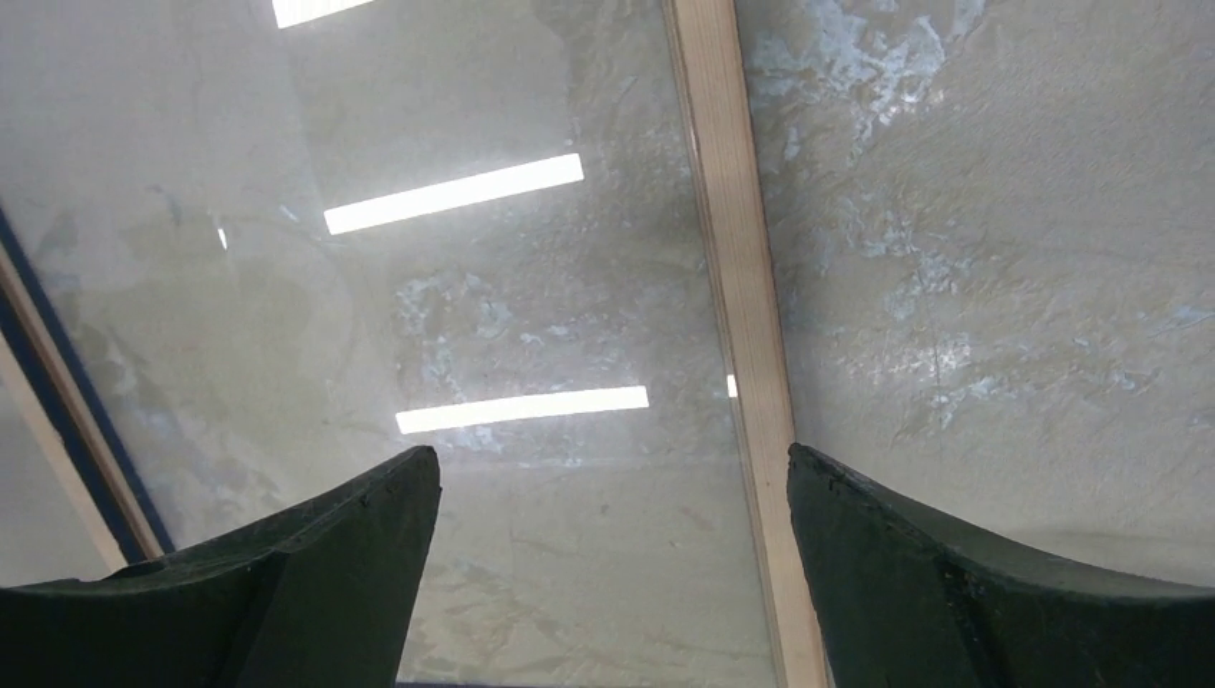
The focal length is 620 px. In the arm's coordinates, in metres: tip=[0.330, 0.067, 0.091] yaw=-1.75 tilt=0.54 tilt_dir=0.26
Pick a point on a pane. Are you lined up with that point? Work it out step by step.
Pane: pixel (280, 323)
Where the gripper would land: (667, 358)
Offset right in the picture ≈ -0.159 m
Offset up in the picture ≈ 0.003 m
Picture right, in the arm's axes = (cos(yaw), sin(yaw)) = (cos(-1.75), sin(-1.75)) = (-0.178, -0.984)
Picture up, in the arm's axes = (-sin(yaw), cos(yaw)) = (0.984, -0.178)
Move = offset right * picture right + offset up * picture up = -0.159 * (-0.178, -0.984) + 0.003 * (0.984, -0.178) = (0.031, 0.156) m
Goal = tip + move = (0.330, 0.067) + (0.031, 0.156) = (0.361, 0.223) m
Distance to move = sqrt(0.031^2 + 0.156^2) = 0.159 m
Lined up (within 0.02 m)? 0.159 >= 0.02, so no
